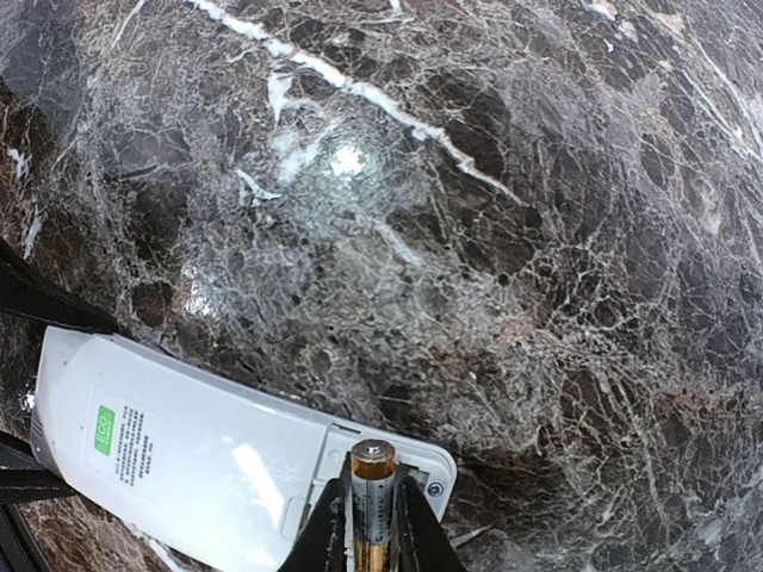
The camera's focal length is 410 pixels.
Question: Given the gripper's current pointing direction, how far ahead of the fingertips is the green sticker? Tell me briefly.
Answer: That'd be 0.9 cm.

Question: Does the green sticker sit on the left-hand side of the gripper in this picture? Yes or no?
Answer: yes

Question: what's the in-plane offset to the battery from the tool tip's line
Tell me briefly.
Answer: Jog 0.0 cm to the right and 1.7 cm up.

